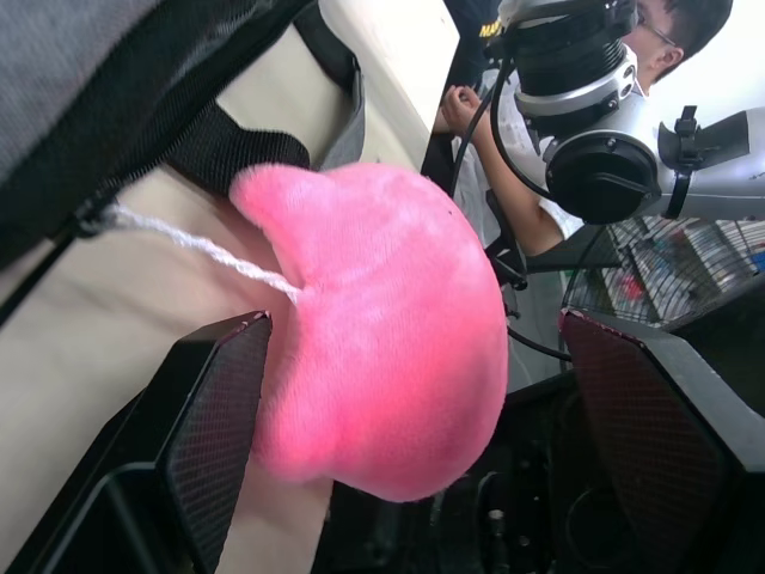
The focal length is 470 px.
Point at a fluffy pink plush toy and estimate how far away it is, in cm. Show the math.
Location: (384, 403)
Opposite edges: (361, 164), (390, 499)
Span in pixels = √((390 − 361)² + (499 − 164)²) = 336 px
True span ≈ 7.8 cm
Depth = focal length × true span / span in pixels = 470 × 7.8 / 336 = 10.9 cm
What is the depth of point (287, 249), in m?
0.102
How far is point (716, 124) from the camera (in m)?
0.287
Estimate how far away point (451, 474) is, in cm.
10.5
